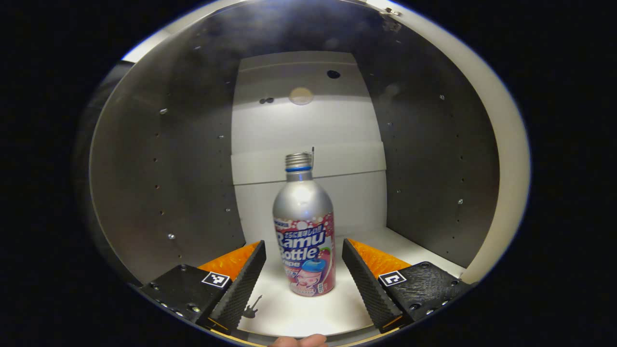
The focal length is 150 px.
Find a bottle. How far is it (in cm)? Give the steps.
Position in the image: (302, 212)
Endpoints: (274, 226), (333, 222)
Size in the image = sqrt((333 - 274)**2 + (226 - 222)**2) = 59 px
True size ~ 5.7 cm
Distance = focal length * true size / size in the image = 150 * 5.7 / 59 = 14.5 cm
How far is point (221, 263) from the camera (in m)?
0.09
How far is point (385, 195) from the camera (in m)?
0.33
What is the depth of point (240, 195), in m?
0.31
